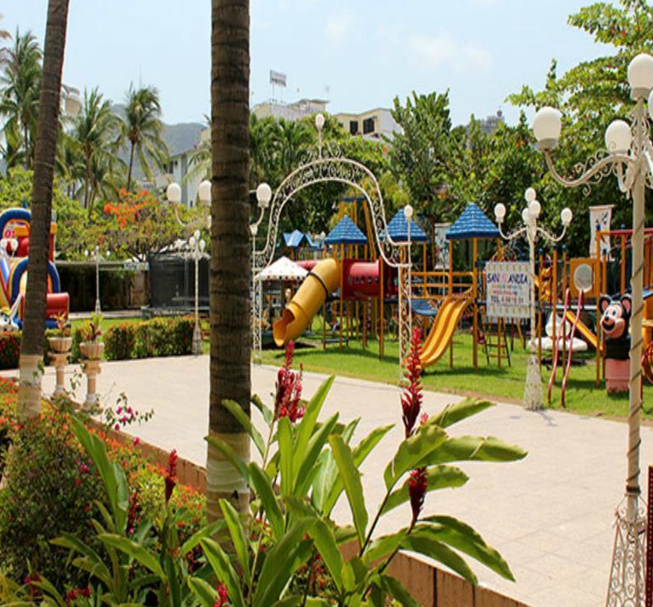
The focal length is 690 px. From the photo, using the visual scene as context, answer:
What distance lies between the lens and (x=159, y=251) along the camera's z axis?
33.9 m

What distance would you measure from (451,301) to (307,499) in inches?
417

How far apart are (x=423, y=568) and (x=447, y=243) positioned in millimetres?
23035

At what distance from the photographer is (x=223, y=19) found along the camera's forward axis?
262 centimetres

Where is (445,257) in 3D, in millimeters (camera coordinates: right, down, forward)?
(4357, -1687, 25428)

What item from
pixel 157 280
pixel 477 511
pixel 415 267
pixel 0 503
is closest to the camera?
pixel 0 503

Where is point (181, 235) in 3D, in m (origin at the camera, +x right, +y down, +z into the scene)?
(-7.50, -3.54, 35.82)

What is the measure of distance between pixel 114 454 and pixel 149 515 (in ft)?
3.11

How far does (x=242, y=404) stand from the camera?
2.70 meters

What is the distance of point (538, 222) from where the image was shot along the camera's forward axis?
2167 cm

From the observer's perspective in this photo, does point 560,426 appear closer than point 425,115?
Yes

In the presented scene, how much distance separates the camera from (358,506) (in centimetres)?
199

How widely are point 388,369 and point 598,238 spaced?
4843 mm

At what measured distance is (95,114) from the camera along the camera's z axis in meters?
44.7

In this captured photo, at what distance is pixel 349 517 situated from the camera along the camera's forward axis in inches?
202

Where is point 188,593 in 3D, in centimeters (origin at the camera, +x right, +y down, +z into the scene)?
(-49, 104, 246)

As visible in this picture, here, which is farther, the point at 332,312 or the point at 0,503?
the point at 332,312

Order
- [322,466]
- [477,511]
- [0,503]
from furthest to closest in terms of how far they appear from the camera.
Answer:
[477,511] > [0,503] > [322,466]

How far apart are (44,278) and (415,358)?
4.81 metres

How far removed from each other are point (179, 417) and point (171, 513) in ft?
20.3

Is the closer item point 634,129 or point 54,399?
point 634,129

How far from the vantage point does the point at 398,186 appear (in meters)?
29.3

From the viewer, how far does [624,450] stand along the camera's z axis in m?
7.10
